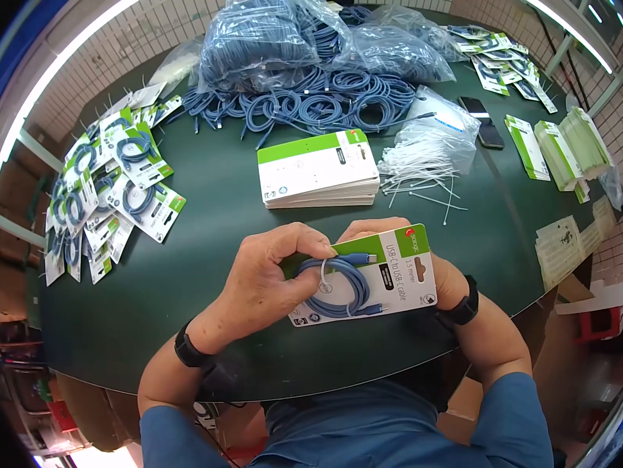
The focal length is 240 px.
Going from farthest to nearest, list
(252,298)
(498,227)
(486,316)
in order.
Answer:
(498,227), (486,316), (252,298)

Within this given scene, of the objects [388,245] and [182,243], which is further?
[182,243]

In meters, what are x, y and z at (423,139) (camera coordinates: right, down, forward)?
(0.205, -0.174, 0.380)

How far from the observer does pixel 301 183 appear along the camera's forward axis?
1.153ft

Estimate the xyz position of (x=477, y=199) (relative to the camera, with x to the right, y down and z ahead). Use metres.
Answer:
(0.313, -0.065, 0.369)

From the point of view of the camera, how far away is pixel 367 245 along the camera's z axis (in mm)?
224

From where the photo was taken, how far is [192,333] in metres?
0.22

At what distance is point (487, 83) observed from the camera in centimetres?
46.7

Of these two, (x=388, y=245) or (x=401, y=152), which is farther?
(x=401, y=152)

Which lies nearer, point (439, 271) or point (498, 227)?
point (439, 271)

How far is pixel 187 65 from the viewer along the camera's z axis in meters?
0.54

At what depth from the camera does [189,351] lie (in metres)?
0.22

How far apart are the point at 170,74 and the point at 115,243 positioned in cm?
55.7

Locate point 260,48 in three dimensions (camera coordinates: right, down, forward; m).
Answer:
(-0.102, -0.350, 0.345)

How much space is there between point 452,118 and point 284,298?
1.510 feet

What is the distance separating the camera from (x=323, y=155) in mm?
366

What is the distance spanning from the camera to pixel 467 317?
0.798 feet

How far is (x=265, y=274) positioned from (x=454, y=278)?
0.719 ft

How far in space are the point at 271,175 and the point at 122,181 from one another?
1.113ft

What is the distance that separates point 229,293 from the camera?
0.697 feet

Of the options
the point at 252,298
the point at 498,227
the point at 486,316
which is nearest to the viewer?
the point at 252,298

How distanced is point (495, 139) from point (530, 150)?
0.14 meters

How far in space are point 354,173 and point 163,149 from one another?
45.3 cm
